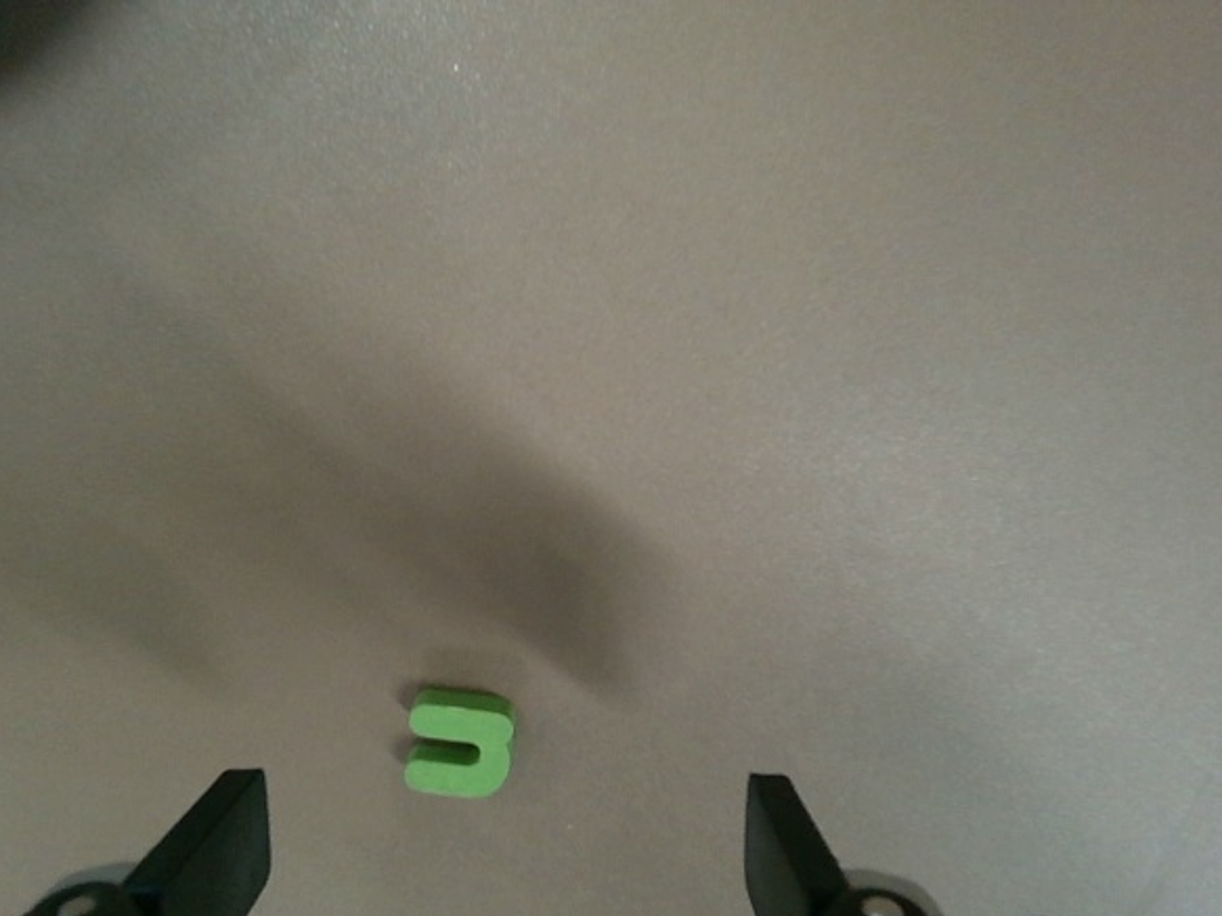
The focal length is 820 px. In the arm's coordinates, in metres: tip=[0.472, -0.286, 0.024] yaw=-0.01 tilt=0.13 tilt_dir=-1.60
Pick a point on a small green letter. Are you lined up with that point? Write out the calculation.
Small green letter: at (457, 743)
Spot straight below the gripper: (513, 759)
Gap right in the image ≈ -0.014 m
Gap up in the image ≈ 0.001 m
Image right, in the arm's axes = (cos(yaw), sin(yaw)) = (cos(-0.01), sin(-0.01)) = (1.000, -0.010)
Image up, in the arm's axes = (-sin(yaw), cos(yaw)) = (0.010, 1.000)
Move = gap right × image right + gap up × image up = -0.014 × (1.000, -0.010) + 0.001 × (0.010, 1.000) = (-0.014, 0.001) m
New position = tip + move = (0.472, -0.286) + (-0.014, 0.001) = (0.458, -0.285) m
Distance to move = √((-0.014)² + 0.001²) = 0.014 m
Lined up (within 0.02 m)? 0.014 < 0.02, so yes
